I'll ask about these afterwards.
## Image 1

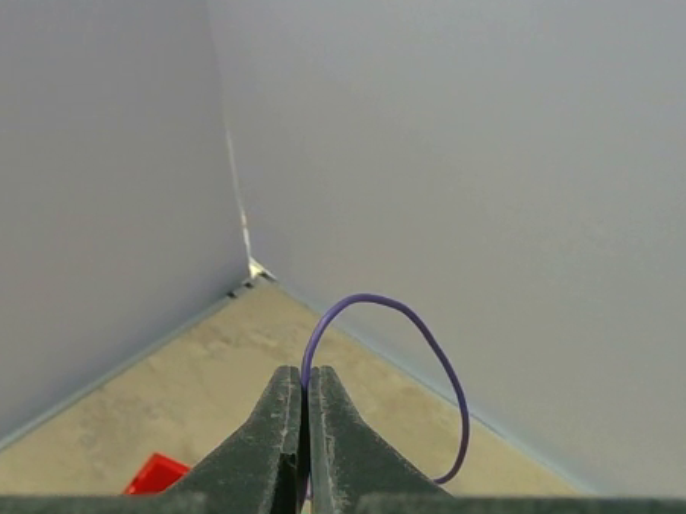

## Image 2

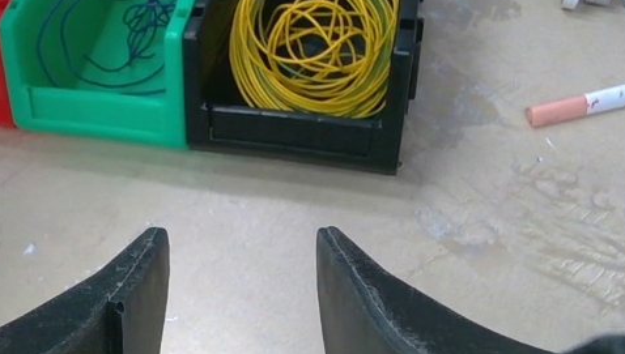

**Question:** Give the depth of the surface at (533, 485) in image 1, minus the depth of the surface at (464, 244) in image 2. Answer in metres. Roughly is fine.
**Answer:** 0.34

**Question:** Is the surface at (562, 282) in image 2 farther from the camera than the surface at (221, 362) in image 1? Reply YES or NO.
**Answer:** NO.

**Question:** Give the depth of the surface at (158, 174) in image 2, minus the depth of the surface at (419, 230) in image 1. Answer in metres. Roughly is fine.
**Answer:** -0.30

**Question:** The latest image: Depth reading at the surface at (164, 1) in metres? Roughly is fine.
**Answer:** 0.42

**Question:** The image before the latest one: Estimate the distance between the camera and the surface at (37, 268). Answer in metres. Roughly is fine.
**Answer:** 0.71

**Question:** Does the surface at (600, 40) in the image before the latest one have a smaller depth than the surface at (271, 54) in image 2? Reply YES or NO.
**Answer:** NO.

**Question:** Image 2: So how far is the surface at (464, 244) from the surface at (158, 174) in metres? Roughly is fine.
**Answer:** 0.19

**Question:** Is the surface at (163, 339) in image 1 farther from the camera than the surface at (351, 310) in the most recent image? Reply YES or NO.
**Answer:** YES.

